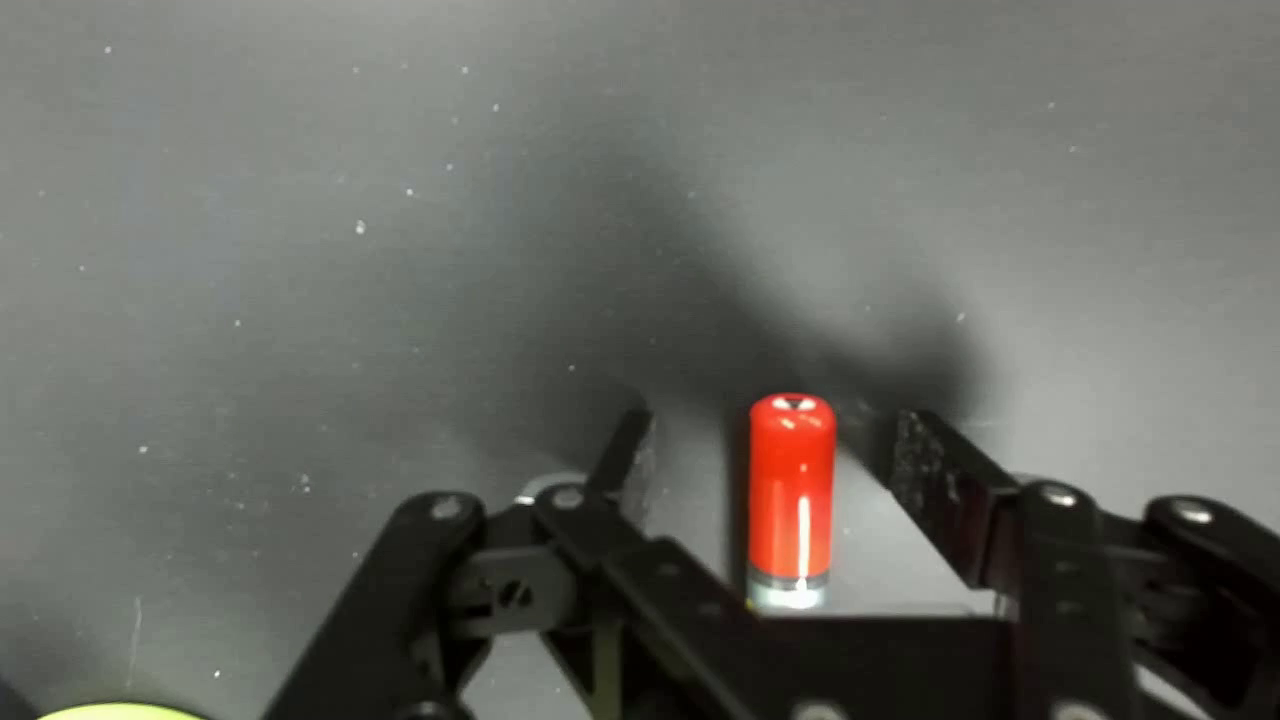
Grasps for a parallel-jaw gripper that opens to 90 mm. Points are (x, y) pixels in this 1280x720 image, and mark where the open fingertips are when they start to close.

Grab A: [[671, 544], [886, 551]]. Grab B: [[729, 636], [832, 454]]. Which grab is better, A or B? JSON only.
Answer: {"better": "A", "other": "finger_hits_object"}

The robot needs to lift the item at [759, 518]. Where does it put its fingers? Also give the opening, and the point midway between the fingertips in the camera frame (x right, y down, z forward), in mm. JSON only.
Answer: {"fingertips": [[697, 488], [872, 487]], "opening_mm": 40, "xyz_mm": [32, 28, 168]}

